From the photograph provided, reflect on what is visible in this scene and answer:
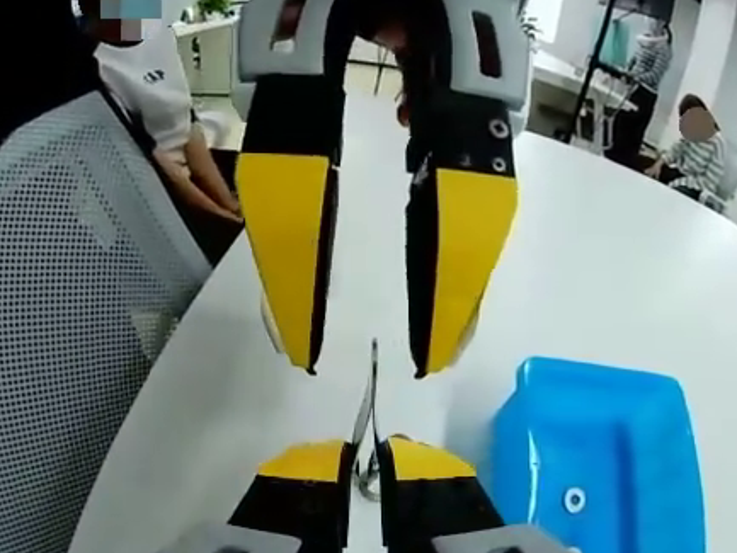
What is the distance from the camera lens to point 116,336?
193mm

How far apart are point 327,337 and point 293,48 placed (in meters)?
0.179

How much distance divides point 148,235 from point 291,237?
196 millimetres

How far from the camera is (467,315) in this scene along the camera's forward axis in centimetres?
8.1

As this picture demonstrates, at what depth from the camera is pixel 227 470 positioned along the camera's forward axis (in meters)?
0.156

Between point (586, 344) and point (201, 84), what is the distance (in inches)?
142.72

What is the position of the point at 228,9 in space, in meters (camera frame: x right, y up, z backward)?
(-1.438, 2.752, -2.740)

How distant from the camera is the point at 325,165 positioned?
0.238 feet

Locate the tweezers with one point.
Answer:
[371,393]

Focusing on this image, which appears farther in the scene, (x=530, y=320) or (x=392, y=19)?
(x=530, y=320)

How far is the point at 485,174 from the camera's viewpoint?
0.079 meters

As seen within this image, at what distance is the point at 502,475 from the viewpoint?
0.150 m

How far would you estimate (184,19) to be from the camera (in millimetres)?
2526

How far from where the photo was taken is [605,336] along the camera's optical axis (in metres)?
0.247

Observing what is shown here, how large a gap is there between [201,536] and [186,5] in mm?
4136

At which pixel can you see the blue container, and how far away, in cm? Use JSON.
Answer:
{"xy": [640, 434], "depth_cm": 16.7}

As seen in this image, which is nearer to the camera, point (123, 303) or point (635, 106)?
point (123, 303)

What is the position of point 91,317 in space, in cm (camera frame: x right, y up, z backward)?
(-17.3, -2.5, -17.5)

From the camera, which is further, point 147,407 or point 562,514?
point 147,407
